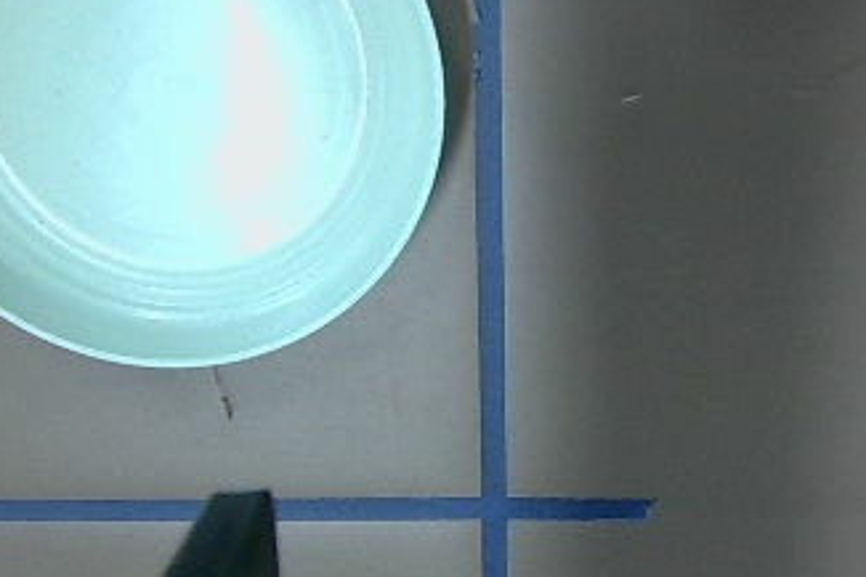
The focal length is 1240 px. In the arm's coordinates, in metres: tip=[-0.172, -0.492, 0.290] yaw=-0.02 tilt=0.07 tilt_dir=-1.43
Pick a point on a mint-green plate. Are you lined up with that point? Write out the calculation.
Mint-green plate: at (150, 73)
Spot straight below the gripper: (598, 101)
Error right in the picture ≈ -0.155 m
Error up in the picture ≈ 0.015 m
Picture right, in the arm's axes = (cos(yaw), sin(yaw)) = (cos(-0.02), sin(-0.02)) = (1.000, -0.020)
Picture up, in the arm's axes = (-sin(yaw), cos(yaw)) = (0.020, 1.000)
Move = error right · picture right + error up · picture up = -0.155 · (1.000, -0.020) + 0.015 · (0.020, 1.000) = (-0.155, 0.018) m
Target = tip + move = (-0.172, -0.492) + (-0.155, 0.018) = (-0.327, -0.474) m
Distance to move = √((-0.155)² + 0.018²) = 0.156 m
Lined up (within 0.02 m)? 0.156 ≥ 0.02, so no
